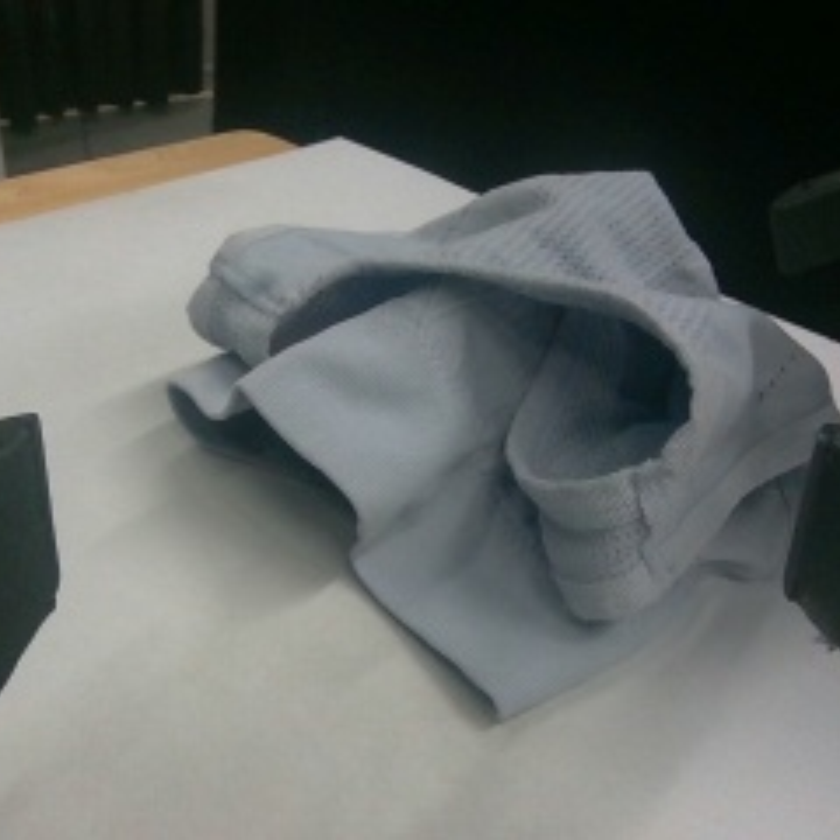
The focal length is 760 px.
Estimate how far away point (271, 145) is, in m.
0.620
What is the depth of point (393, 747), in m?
0.208
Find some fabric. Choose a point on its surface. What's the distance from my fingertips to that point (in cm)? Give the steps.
Where the fingertips would meet: at (420, 466), depth ~ 11.2 cm
Fabric: at (502, 369), depth ~ 24.5 cm
Ahead = object depth - fingertip depth = 24.5 - 11.2 = 13.3 cm
Right of the fingertips ~ 3.9 cm
Down from the fingertips ~ -2.3 cm
Straight-line distance = sqrt(ahead**2 + right**2 + down**2) = sqrt(13.3**2 + 3.9**2 + (-2.3)**2) = 14.0 cm
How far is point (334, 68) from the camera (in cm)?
119.9
